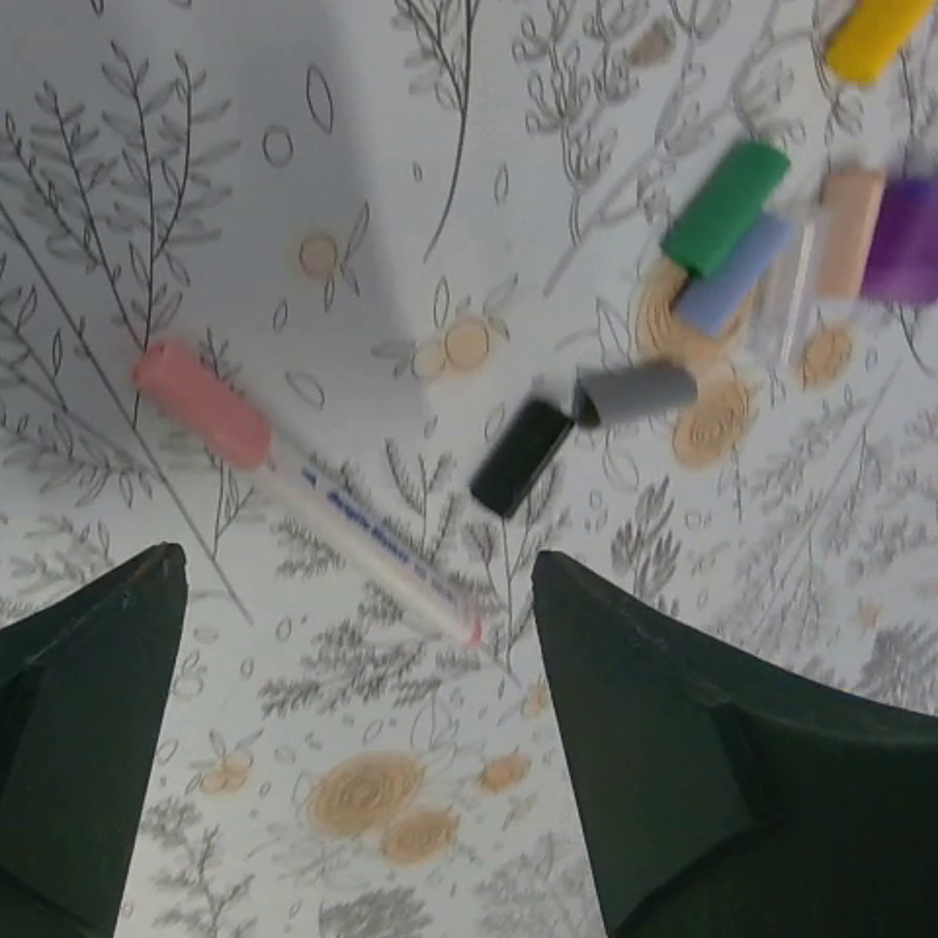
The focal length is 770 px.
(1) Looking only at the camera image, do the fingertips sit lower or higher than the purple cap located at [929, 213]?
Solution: lower
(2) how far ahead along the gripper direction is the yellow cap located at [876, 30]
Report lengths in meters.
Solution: 0.097
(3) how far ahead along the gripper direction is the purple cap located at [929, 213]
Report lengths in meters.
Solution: 0.091
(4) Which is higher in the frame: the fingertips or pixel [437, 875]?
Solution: the fingertips
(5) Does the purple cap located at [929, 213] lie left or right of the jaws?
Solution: right
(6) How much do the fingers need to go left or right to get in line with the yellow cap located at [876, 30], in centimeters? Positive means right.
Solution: 11.1
